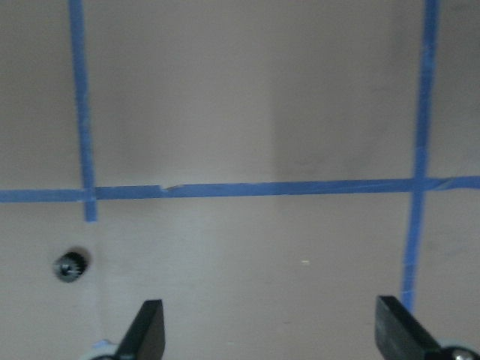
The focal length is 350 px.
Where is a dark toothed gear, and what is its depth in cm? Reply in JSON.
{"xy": [69, 268], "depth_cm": 27.0}
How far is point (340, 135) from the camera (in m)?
0.253
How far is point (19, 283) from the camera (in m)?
0.279
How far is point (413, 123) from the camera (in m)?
0.250
